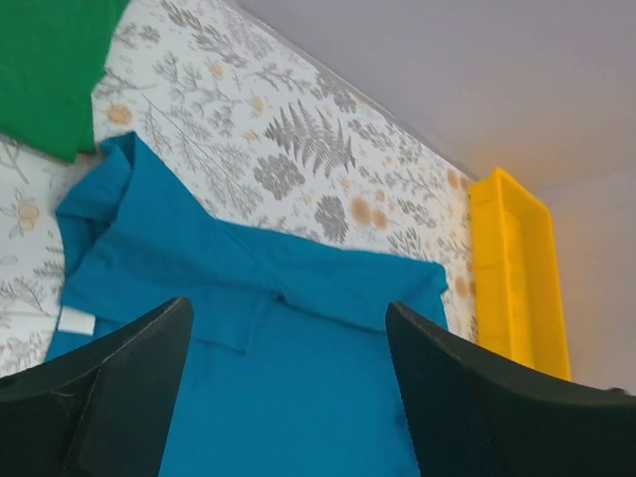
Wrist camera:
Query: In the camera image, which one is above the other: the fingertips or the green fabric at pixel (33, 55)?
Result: the green fabric at pixel (33, 55)
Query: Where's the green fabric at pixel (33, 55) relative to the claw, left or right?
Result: left
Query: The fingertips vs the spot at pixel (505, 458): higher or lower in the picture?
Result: higher
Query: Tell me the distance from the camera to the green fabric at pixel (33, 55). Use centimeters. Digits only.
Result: 30.4
